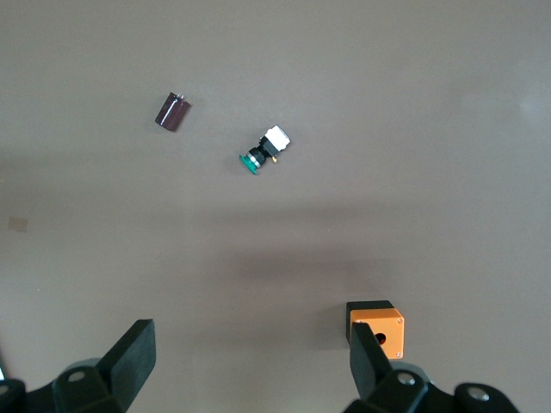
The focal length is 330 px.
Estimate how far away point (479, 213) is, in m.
0.552
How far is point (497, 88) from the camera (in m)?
0.518
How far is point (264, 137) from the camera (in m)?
0.504
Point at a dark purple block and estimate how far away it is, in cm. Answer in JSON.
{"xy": [175, 107], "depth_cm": 49.4}
